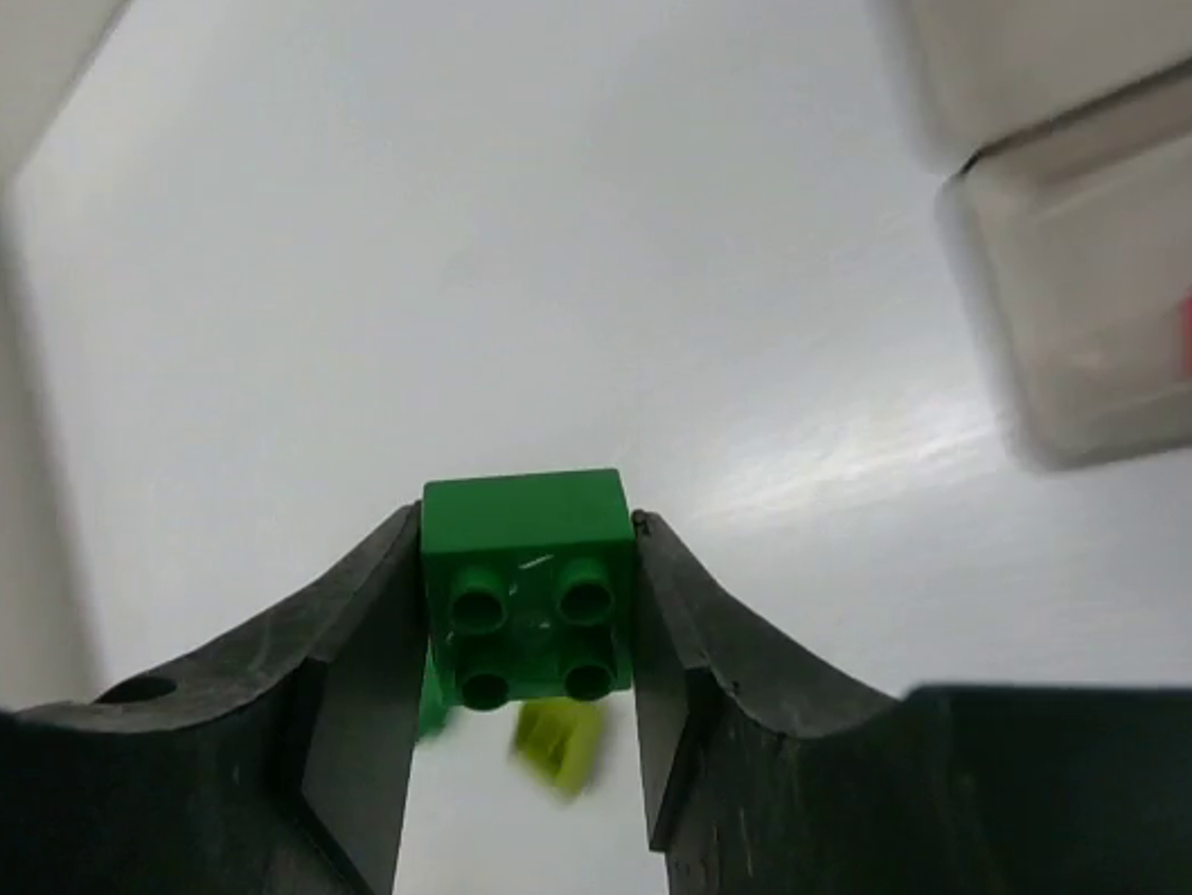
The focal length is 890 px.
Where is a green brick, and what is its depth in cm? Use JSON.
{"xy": [528, 589], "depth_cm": 12.7}
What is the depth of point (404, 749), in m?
0.119
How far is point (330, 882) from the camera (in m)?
0.084
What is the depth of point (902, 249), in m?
0.281
